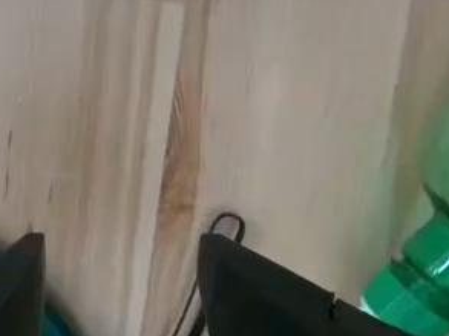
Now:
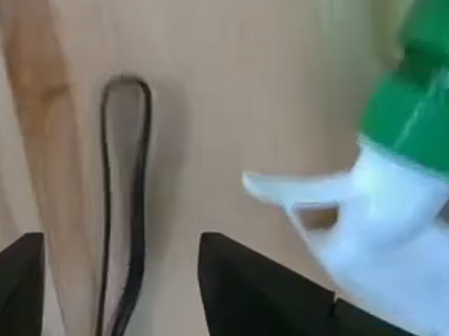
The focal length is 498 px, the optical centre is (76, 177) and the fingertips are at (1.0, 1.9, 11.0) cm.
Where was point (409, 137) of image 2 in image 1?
[389, 310]
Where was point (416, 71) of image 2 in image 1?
[403, 276]
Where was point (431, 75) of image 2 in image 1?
[412, 280]
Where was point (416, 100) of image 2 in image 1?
[399, 292]
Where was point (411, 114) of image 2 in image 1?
[393, 299]
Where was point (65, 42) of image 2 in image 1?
[201, 180]
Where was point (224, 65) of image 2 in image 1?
[293, 222]
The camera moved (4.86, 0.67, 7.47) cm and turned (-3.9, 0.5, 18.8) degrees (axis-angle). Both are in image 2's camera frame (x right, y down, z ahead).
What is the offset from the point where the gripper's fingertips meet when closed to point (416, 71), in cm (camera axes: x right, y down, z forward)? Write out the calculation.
Match in image 1: (403, 276)
Lens distortion: small
Without the rotation = (403, 276) rotated by (3.9, -0.5, -18.8) degrees = (404, 133)
Disparity in y = 133 - 71 = 62 px
Pixels from centre = 133 - 177 = -44 px
Depth = (focal length × move down - pixels from centre × move ahead) / disparity = (498 × 0.67 - (-44) × 7.47) / 62 = (333.66 - (-328.68)) / 62 = 662.34 / 62 = 10.7 cm
Right of the camera = (x - centre x) × depth / focal length = (416 - 76) × 10.7 / 498 = 7.3 cm
Down from the camera = (y - centre y) × depth / focal length = (71 - 177) × 10.7 / 498 = -2.3 cm
From the fingertips = (right, down, depth) - fingertips = (7.3, -2.3, 10.7) - (1.0, 1.9, 11.0) = (6.3, -4.2, -0.3) cm
Between the fingers? no
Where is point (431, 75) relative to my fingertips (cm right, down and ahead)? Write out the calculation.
Match in image 1: (412, 280)
Lens distortion: small
Without the rotation = (412, 280) rotated by (3.9, -0.5, -18.8) degrees = (414, 134)
Disparity in y = 134 - 75 = 59 px
Pixels from centre = 134 - 177 = -43 px
Depth = (focal length × move down - pixels from centre × move ahead) / disparity = (498 × 0.67 - (-43) × 7.47) / 59 = (333.66 - (-321.21)) / 59 = 654.87 / 59 = 11.1 cm
Right of the camera = (x - centre x) × depth / focal length = (431 - 76) × 11.1 / 498 = 7.9 cm
Down from the camera = (y - centre y) × depth / focal length = (75 - 177) × 11.1 / 498 = -2.3 cm
From the fingertips = (right, down, depth) - fingertips = (7.9, -2.3, 11.1) - (1.0, 1.9, 11.0) = (6.9, -4.2, 0.1) cm
Between the fingers? no
